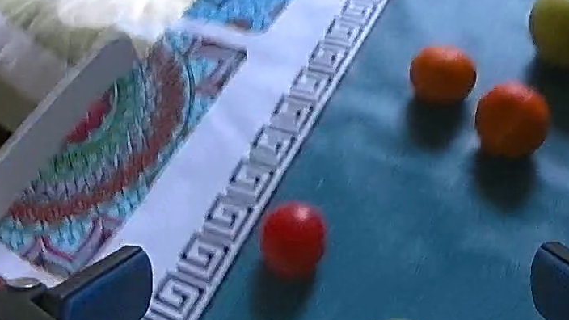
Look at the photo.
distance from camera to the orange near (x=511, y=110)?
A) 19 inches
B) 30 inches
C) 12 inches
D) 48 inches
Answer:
C
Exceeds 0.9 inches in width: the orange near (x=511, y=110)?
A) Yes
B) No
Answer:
A
